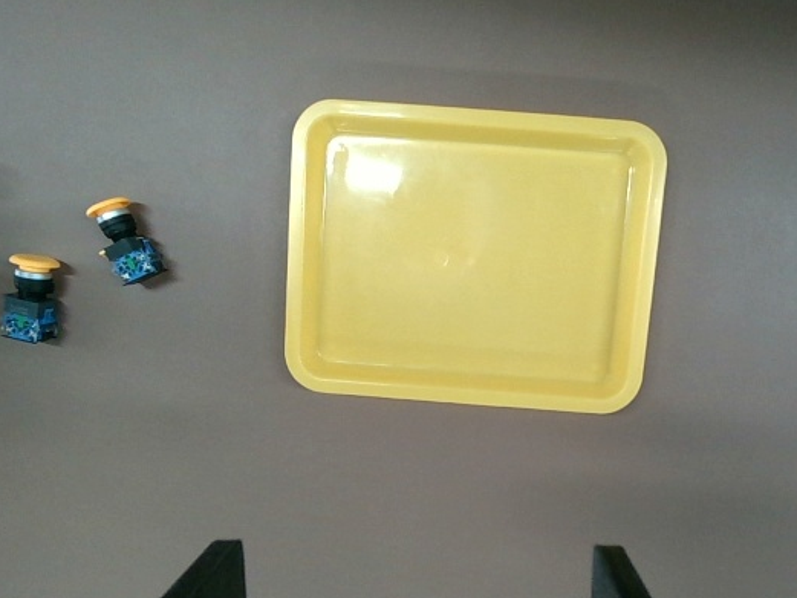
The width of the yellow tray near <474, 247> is 34 centimetres.
